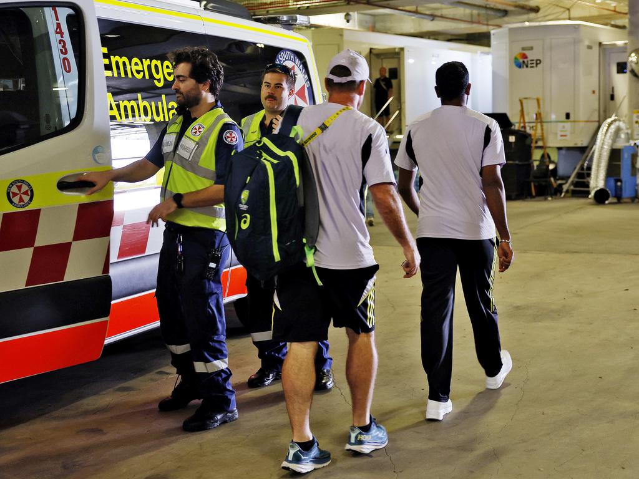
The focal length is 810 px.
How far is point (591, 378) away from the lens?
3.99m

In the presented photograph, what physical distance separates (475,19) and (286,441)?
18892 mm

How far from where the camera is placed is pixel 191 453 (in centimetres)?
318

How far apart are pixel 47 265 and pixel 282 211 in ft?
3.38

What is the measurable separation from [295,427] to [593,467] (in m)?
1.10

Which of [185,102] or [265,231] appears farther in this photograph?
[185,102]

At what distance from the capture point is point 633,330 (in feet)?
15.9

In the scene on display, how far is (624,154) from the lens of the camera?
39.7 feet

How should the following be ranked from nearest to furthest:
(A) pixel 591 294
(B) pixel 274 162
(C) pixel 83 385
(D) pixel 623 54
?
(B) pixel 274 162 < (C) pixel 83 385 < (A) pixel 591 294 < (D) pixel 623 54

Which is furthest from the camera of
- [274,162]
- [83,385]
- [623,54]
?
[623,54]

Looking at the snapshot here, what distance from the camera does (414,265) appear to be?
304 centimetres

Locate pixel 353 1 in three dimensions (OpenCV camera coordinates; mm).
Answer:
(637, -4458, 15227)

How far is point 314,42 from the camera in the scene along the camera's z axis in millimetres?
13133

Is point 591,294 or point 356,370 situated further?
point 591,294

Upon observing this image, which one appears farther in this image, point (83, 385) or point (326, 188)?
point (83, 385)

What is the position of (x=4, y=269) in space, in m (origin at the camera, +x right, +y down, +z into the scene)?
(-1.19, 0.11, 3.06)

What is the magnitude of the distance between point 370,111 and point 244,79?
10556mm

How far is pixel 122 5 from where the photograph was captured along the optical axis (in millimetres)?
3693

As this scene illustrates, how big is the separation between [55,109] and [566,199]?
36.4 ft

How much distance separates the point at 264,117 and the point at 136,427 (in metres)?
1.60

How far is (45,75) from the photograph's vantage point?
3215 mm

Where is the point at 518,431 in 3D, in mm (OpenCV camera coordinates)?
(817, 789, 3332)

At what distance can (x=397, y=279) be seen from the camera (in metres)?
6.70
